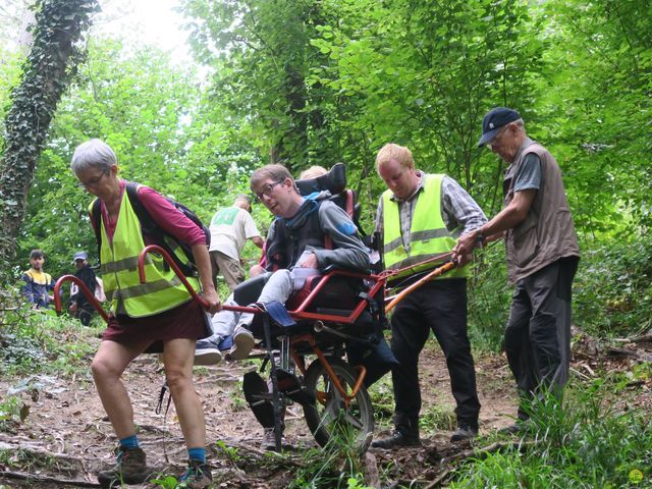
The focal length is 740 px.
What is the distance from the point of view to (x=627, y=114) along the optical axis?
31.0 feet

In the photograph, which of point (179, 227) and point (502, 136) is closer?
point (179, 227)

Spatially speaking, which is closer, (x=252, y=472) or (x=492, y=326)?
(x=252, y=472)

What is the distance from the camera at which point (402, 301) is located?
5391 millimetres

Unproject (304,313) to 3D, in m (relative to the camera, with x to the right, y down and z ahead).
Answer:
(-0.13, 0.40, 4.33)

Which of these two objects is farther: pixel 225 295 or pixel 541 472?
pixel 225 295

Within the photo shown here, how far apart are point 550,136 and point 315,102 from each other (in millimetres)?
3960

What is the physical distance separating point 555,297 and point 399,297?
1013 millimetres

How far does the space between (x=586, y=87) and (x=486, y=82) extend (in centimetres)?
244

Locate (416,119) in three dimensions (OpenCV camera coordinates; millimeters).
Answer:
(1057, -1463, 8711)

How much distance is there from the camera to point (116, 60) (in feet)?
110

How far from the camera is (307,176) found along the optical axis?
18.3ft

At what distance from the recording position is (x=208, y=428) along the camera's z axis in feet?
20.4

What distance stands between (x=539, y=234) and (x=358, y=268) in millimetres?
1200

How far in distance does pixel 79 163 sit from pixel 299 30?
851cm

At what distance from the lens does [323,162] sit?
37.1ft

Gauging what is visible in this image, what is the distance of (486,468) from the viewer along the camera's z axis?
147 inches

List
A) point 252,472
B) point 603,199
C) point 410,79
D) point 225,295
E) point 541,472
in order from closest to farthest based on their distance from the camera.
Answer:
point 541,472, point 252,472, point 410,79, point 603,199, point 225,295

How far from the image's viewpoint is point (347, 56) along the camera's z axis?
8867mm

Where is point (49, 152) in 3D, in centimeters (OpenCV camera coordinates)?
(-911, -304, 2447)

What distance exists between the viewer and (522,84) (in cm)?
845

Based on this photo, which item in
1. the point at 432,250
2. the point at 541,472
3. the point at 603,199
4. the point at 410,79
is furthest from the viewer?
the point at 603,199

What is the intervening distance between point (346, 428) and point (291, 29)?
857cm
